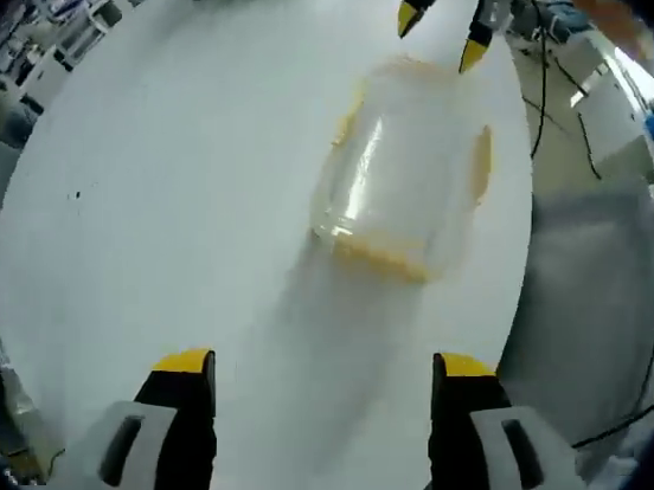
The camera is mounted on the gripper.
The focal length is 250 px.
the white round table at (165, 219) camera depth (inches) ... 9
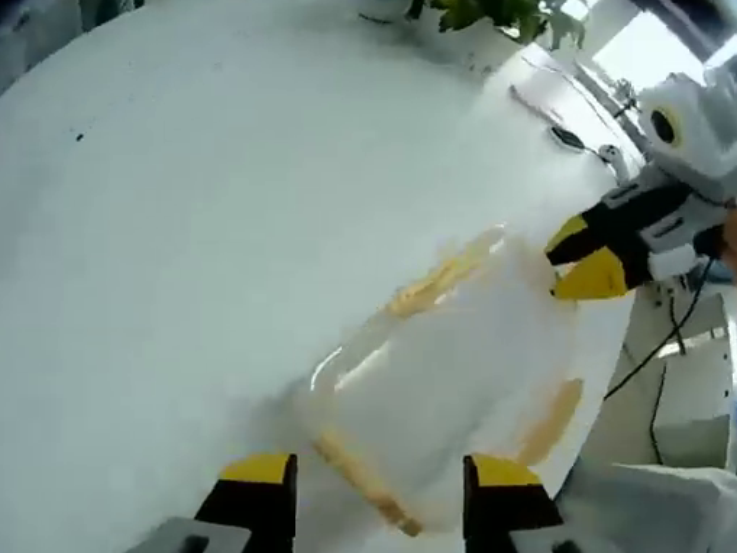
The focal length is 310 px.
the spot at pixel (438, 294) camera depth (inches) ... 9
